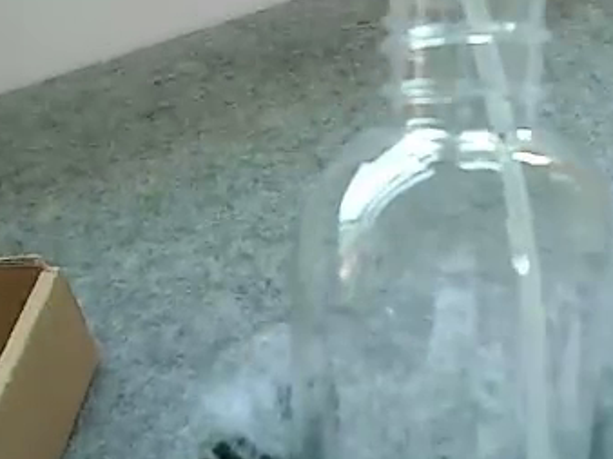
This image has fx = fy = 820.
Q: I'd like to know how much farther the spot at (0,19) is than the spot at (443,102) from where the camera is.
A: The additional distance from the camera to the spot at (0,19), beyond the spot at (443,102), is 0.316 meters.
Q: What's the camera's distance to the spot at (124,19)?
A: The picture puts the spot at (124,19) at a depth of 0.425 meters.
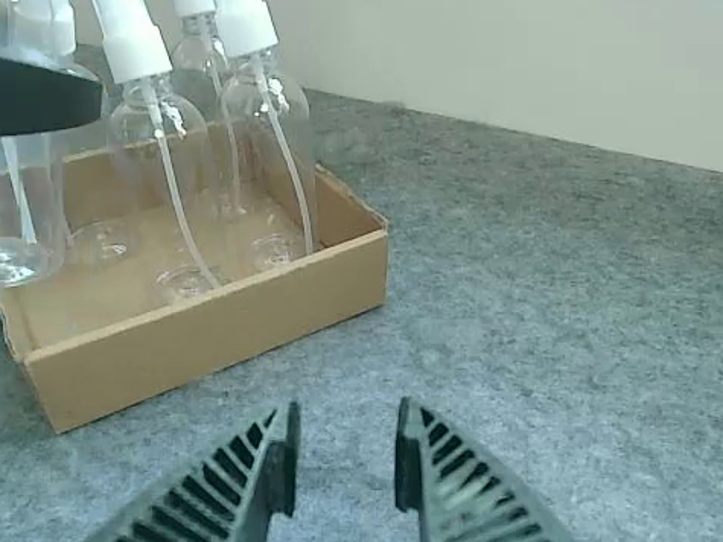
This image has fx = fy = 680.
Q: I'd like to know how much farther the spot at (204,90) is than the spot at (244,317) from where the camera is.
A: The additional distance from the camera to the spot at (204,90), beyond the spot at (244,317), is 0.055 meters.
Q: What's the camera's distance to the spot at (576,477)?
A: The picture puts the spot at (576,477) at a depth of 0.243 meters.
